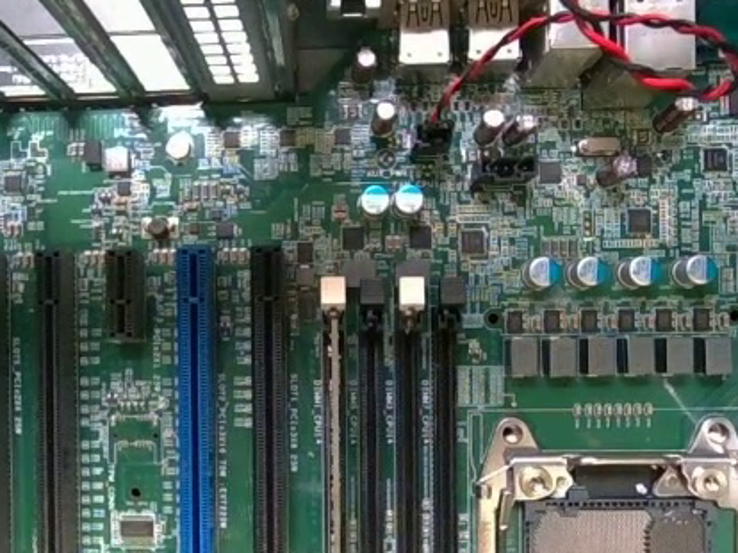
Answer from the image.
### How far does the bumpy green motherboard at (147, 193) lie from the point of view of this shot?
0.201 m

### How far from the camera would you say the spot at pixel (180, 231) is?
0.201 m

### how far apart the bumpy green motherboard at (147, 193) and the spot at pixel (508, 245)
0.105 m

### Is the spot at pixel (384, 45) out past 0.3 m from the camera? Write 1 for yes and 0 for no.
0

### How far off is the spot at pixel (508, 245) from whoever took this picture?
0.205 m

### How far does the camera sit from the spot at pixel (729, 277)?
0.208 m

